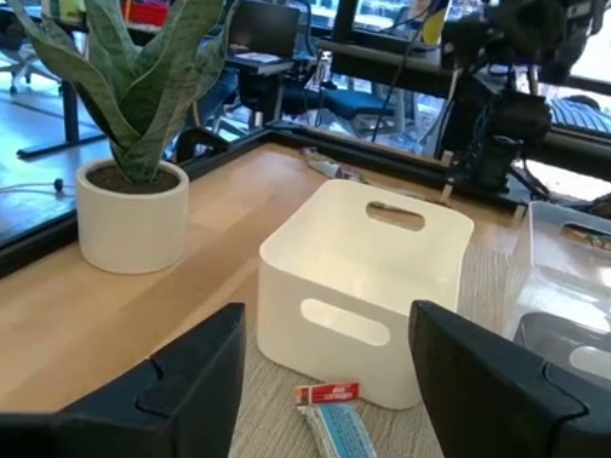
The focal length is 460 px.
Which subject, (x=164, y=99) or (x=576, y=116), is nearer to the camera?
(x=164, y=99)

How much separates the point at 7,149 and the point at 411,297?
2.981 metres

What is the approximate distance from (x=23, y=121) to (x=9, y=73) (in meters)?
1.093

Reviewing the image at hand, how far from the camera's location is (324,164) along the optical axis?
0.715 m

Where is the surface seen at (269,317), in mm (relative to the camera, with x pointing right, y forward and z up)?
(-25, 314, -61)

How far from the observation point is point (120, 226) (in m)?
0.366

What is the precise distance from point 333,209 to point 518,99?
370 millimetres

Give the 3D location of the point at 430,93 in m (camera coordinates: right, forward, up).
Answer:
(0.271, 1.039, 0.296)

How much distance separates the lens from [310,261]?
1.463ft

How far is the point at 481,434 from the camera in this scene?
2.90 inches

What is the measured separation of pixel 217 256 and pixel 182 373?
1.254ft

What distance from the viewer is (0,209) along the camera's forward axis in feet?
6.733

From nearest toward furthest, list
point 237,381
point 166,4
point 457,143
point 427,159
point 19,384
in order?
point 237,381 < point 19,384 < point 427,159 < point 457,143 < point 166,4

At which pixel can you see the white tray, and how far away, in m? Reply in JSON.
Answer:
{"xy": [369, 301], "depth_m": 0.276}

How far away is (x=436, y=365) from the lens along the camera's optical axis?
0.297ft

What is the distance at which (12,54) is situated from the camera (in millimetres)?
3541

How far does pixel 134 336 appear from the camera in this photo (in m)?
0.323

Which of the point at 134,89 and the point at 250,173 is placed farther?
the point at 250,173
